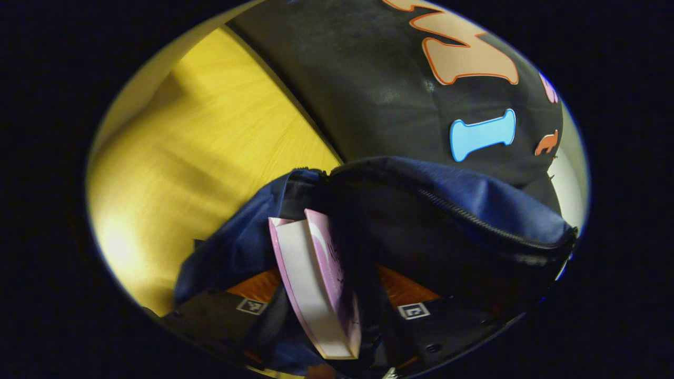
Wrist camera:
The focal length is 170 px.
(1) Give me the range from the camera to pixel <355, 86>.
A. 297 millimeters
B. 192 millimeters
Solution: A
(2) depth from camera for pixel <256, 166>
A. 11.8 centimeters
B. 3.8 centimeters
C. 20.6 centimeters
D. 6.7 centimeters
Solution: C
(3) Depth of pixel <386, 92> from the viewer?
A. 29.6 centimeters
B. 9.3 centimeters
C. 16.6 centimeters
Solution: A
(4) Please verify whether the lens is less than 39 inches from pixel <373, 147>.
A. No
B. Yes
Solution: B
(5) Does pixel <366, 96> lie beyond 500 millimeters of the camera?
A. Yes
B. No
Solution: B
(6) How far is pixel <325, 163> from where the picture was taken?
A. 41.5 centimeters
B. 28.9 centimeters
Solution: A
